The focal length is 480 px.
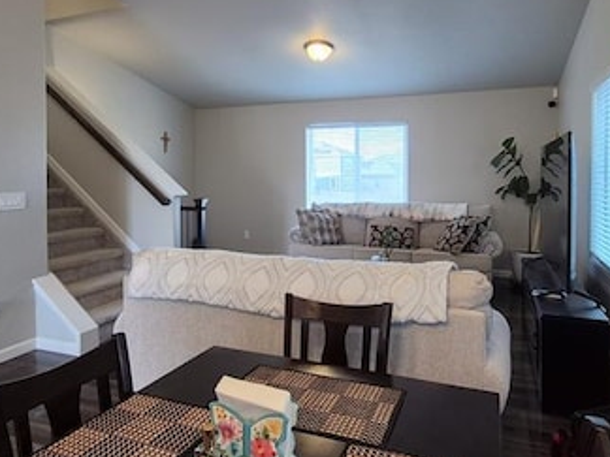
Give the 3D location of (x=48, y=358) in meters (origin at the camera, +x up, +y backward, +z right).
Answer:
(-0.88, -3.47, -1.79)

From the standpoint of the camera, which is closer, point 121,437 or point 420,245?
point 121,437

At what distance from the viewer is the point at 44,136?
354 centimetres

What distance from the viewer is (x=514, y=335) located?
3972 mm

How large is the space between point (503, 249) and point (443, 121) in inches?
73.3

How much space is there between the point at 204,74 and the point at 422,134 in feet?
9.96

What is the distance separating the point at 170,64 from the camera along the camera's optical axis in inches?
226

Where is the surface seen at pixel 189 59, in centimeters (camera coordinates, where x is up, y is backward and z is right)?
(202, -552, -137)

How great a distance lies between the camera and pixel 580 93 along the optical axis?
4233 millimetres

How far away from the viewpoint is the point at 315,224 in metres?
5.98

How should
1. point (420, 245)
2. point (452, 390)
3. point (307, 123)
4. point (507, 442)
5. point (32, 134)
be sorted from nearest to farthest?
point (452, 390) < point (507, 442) < point (32, 134) < point (420, 245) < point (307, 123)

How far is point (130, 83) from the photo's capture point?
6120mm

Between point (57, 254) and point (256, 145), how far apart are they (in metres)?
3.63

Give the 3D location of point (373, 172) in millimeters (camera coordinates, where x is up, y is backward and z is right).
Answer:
(850, -6895, 985)

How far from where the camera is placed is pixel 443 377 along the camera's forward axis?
2094 mm

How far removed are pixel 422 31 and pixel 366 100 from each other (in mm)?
2252

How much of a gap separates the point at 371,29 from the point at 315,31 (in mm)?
555

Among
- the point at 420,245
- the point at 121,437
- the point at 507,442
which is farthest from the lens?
the point at 420,245

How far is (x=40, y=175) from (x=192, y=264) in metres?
1.91

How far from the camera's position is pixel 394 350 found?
7.02 feet

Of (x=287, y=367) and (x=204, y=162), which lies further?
(x=204, y=162)

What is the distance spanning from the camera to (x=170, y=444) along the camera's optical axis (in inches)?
43.8

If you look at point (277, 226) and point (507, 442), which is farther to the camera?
point (277, 226)
